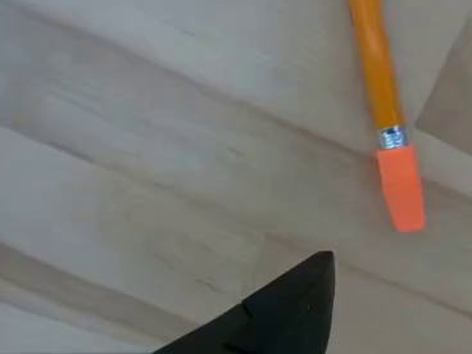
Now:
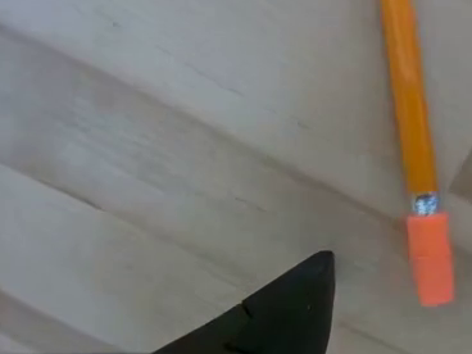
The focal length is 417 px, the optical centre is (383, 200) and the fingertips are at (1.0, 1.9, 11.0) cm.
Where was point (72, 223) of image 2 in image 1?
[69, 178]
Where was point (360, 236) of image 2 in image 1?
[333, 171]
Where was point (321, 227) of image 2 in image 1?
[297, 167]
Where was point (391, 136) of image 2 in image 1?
[356, 76]
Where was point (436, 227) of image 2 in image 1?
[404, 160]
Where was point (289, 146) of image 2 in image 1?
[260, 92]
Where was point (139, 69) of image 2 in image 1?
[116, 26]
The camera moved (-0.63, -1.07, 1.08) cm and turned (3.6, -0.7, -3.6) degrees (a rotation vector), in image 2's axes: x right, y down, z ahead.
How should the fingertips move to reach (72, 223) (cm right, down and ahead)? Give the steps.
Same point in image 1: (69, 178)
Lens distortion: small
Without the rotation = (69, 178) rotated by (-3.6, 0.7, 3.6) degrees = (79, 185)
Parallax in y = 185 - 223 = -38 px
Pixels from centre = 185 - 200 = -15 px
Depth = (focal length · move down - pixels from centre · move ahead) / parallax = (417 · (-1.07) - (-15) · 1.08) / (-38) = (-446.19 - (-16.2)) / (-38) = -429.99 / (-38) = 11.3 cm
Right of the camera = (x - centre x) · depth / focal length = (72 - 383) · 11.3 / 417 = -8.4 cm
Down from the camera = (y - centre y) · depth / focal length = (223 - 200) · 11.3 / 417 = 0.6 cm
From the fingertips = (right, down, depth) - fingertips = (-8.4, 0.6, 11.3) - (1.0, 1.9, 11.0) = (-9.4, -1.3, 0.3) cm
Would the fingertips close on that exact spot? no
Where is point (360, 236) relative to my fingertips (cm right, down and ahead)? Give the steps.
Same point in image 1: (333, 171)
Lens distortion: small
Without the rotation = (333, 171) rotated by (-3.6, 0.7, 3.6) degrees = (339, 194)
Parallax in y = 194 - 236 = -42 px
Pixels from centre = 194 - 200 = -6 px
Depth = (focal length · move down - pixels from centre · move ahead) / parallax = (417 · (-1.07) - (-6) · 1.08) / (-42) = (-446.19 - (-6.48)) / (-42) = -439.71 / (-42) = 10.5 cm
Right of the camera = (x - centre x) · depth / focal length = (360 - 383) · 10.5 / 417 = -0.6 cm
Down from the camera = (y - centre y) · depth / focal length = (236 - 200) · 10.5 / 417 = 0.9 cm
From the fingertips = (right, down, depth) - fingertips = (-0.6, 0.9, 10.5) - (1.0, 1.9, 11.0) = (-1.6, -1.0, -0.5) cm
Would the fingertips close on that exact spot? maybe
